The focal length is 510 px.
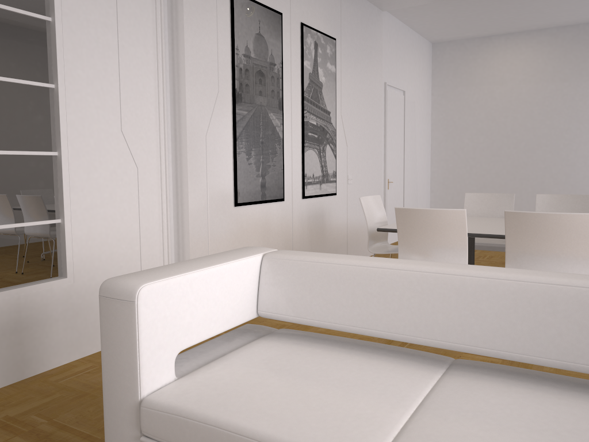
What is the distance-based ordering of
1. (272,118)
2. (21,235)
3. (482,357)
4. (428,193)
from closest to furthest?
(21,235) → (482,357) → (272,118) → (428,193)

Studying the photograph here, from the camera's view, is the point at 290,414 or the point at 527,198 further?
the point at 527,198

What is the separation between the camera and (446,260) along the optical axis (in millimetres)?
3382

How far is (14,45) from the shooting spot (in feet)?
9.41

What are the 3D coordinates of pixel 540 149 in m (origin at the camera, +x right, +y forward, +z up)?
(4.23, 8.78, 1.04)

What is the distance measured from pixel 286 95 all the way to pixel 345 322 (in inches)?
136

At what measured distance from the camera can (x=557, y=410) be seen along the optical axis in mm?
1399

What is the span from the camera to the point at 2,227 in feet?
9.32

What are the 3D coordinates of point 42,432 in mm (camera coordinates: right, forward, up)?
(-1154, 2338, -1018)

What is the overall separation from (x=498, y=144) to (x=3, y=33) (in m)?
8.21

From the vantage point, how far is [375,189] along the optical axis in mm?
6999

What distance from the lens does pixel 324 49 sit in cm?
554

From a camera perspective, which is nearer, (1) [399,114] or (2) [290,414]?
(2) [290,414]

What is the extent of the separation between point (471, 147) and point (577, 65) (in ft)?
6.89

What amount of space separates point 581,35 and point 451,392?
870cm

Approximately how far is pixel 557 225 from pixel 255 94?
2.65 metres

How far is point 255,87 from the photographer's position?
4.48m

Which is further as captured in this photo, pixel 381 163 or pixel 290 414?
pixel 381 163

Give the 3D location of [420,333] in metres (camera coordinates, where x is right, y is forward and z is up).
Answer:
(0.42, 1.71, -0.41)

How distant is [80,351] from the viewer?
3.26 metres

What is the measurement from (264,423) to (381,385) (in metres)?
0.41

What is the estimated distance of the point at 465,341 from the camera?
1.63m

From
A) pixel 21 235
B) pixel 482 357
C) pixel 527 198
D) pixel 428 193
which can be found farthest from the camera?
pixel 428 193
